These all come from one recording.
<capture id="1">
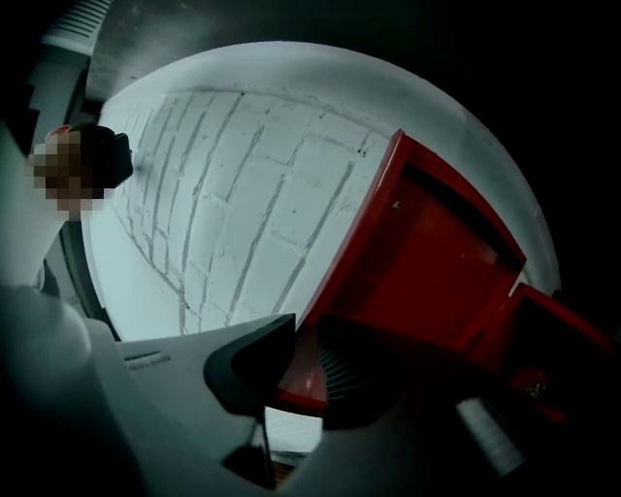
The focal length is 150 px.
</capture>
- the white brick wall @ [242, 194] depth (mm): 177
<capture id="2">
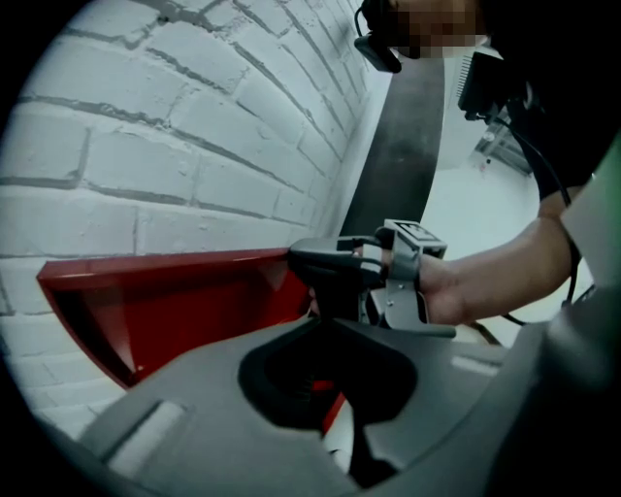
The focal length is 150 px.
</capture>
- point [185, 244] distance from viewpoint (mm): 142
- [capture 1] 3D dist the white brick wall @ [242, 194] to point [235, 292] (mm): 150
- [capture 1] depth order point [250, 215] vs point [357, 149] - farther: point [250, 215]
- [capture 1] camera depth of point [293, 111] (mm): 143
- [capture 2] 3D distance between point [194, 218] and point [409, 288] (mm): 230
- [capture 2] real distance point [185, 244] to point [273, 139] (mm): 182
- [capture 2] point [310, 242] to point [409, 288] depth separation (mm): 51
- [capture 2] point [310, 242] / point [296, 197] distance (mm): 151
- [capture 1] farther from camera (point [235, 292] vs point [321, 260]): point [235, 292]
